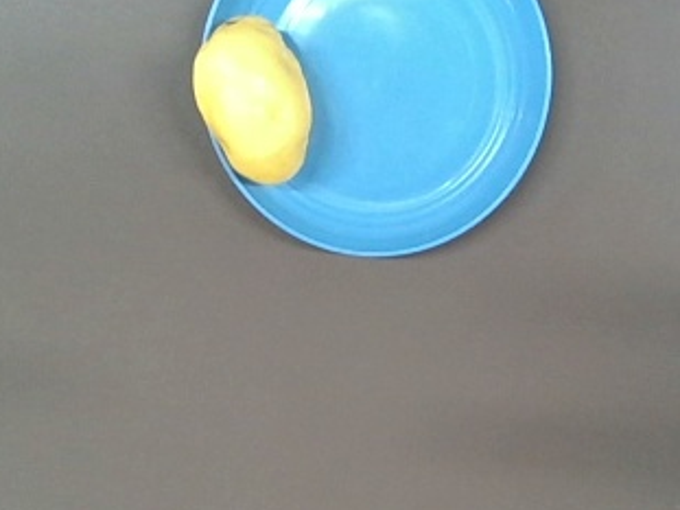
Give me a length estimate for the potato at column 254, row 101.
About 8.6 cm.
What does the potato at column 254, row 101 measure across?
I'd say 5.9 cm.
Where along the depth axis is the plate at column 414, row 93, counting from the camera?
Approximately 50.1 cm.
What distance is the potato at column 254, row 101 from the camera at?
About 44.3 cm.
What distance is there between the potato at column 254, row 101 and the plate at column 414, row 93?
About 10.6 cm, straight-line.
